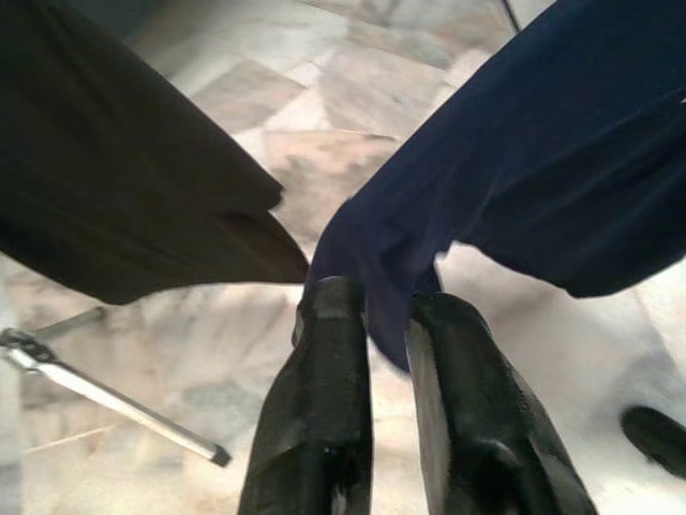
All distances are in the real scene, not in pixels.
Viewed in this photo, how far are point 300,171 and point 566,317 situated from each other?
0.653 metres

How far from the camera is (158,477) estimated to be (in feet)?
2.666

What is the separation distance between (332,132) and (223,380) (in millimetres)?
629

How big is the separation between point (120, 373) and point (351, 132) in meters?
0.749

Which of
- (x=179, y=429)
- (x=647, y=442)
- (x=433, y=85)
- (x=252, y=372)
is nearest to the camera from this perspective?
(x=647, y=442)

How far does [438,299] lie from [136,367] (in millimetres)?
978

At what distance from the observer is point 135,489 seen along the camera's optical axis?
81.2cm

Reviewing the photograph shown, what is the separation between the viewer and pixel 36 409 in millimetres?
923

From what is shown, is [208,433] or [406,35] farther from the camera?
[406,35]

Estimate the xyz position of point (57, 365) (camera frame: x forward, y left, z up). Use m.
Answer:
(0.646, 0.432, -0.162)

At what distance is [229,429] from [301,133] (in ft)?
2.304

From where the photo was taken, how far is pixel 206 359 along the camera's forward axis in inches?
35.10

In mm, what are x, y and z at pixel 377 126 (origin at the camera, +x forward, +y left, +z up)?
(1072, -70, 315)

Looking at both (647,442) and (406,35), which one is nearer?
(647,442)

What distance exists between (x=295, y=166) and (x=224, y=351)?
461 millimetres

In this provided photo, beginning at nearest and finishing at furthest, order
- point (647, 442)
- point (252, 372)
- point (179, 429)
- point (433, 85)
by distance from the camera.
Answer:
point (647, 442) → point (179, 429) → point (252, 372) → point (433, 85)

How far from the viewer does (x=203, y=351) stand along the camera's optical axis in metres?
0.901

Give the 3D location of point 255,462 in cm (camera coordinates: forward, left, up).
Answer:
(6.0, 1.3, -2.9)

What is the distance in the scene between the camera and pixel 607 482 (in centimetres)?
67.3

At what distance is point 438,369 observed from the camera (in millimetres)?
67

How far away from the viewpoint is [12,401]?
943mm

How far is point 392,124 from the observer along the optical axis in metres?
1.066
